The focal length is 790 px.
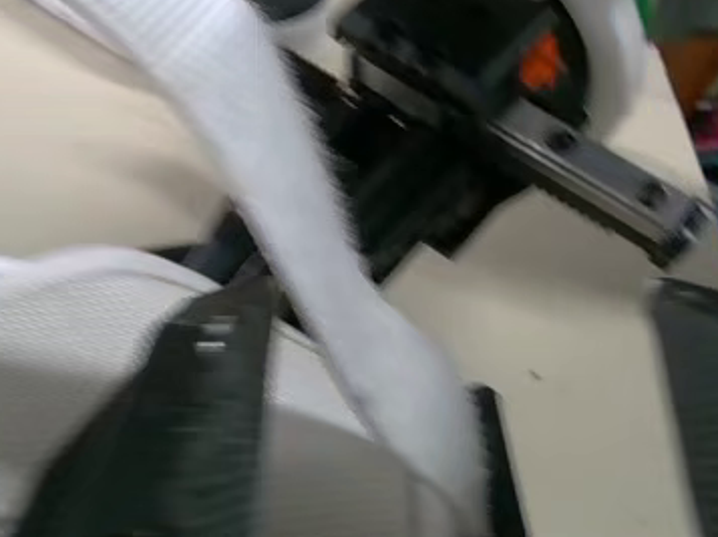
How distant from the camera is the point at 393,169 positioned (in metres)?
0.16

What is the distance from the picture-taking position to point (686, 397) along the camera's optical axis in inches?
3.73

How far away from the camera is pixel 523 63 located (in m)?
0.15

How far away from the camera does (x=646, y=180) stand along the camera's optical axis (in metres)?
0.15

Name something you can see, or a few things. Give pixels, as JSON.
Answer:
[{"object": "white strap", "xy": [250, 103]}]

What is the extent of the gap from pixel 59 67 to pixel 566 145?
0.543 ft

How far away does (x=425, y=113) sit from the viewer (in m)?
0.16

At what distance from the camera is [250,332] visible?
0.08m

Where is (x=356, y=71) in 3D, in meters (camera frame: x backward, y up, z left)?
(-0.165, 0.041, 0.000)

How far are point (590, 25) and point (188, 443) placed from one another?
13.3 centimetres

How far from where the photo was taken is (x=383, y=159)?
0.16m

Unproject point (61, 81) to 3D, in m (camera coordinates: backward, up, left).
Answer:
(-0.241, 0.056, 0.089)

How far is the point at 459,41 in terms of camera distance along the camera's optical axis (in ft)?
0.50
